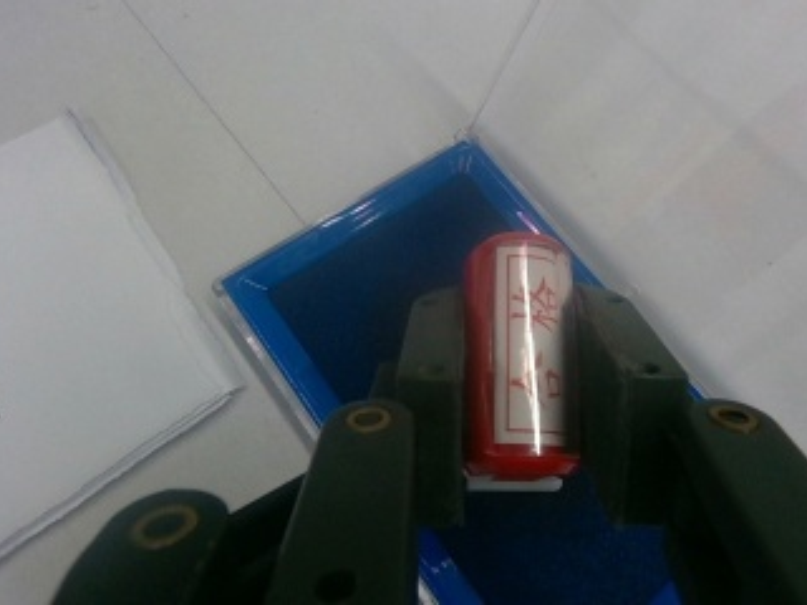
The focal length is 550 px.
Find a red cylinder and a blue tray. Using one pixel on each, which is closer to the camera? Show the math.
Red cylinder: pixel (518, 276), depth ≈ 9.4 cm
Blue tray: pixel (319, 298), depth ≈ 14.1 cm
Compare the depths: 9.4 < 14.1
Closer: red cylinder
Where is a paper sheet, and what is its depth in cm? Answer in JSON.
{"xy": [84, 371], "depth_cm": 14.1}
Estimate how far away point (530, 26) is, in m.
0.206
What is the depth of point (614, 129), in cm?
19.0
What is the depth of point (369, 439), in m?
0.068
